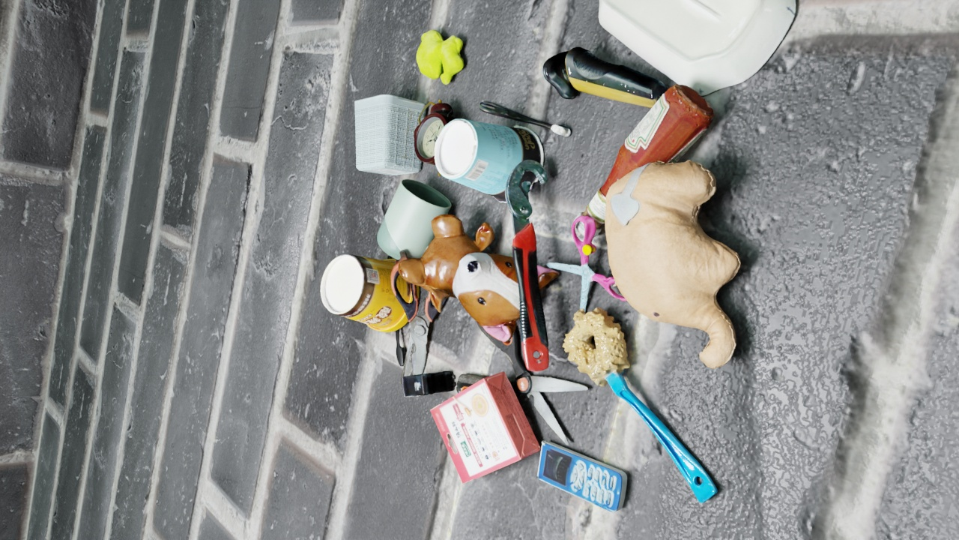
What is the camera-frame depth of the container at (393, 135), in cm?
109.9
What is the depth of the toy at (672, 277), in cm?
74.4
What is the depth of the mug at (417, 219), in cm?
104.6
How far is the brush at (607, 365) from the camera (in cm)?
78.9
